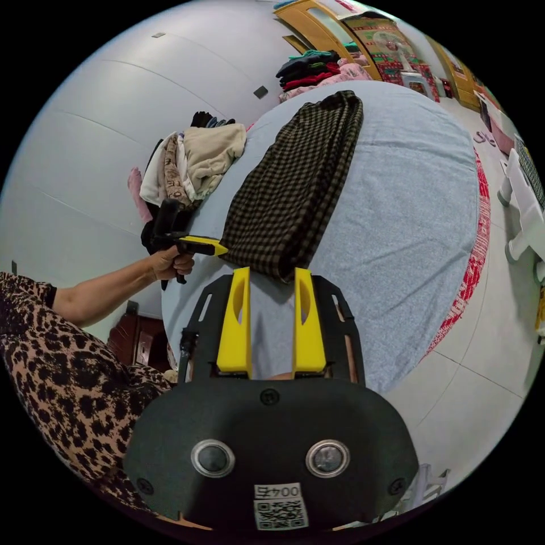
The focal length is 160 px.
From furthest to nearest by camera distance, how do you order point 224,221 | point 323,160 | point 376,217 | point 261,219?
point 224,221 > point 261,219 > point 323,160 > point 376,217

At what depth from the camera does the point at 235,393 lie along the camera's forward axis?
0.148 ft

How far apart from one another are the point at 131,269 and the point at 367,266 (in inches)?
17.99

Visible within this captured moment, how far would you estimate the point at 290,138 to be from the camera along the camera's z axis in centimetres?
29.4

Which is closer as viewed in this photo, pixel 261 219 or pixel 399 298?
pixel 399 298

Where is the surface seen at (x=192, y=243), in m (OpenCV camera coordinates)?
(-0.166, -0.069, 0.300)

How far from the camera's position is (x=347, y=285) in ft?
0.569

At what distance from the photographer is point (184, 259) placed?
325mm

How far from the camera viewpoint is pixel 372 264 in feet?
0.523

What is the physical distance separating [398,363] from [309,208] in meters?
0.221

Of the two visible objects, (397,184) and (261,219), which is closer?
(397,184)

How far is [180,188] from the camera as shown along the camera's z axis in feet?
1.807

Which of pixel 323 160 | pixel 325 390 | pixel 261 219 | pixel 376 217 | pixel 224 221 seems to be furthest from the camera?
pixel 224 221

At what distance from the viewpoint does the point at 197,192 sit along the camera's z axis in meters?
0.629

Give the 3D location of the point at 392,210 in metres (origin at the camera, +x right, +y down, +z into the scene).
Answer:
(0.151, -0.084, 0.154)

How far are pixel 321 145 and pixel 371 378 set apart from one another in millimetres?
376

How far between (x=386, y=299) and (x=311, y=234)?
0.427ft

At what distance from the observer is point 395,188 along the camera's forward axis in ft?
0.508

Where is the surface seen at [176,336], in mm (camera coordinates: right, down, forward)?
(-334, 207, 465)

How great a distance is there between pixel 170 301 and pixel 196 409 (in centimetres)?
69.0

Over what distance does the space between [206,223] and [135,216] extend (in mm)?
787

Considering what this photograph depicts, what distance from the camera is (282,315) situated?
221mm
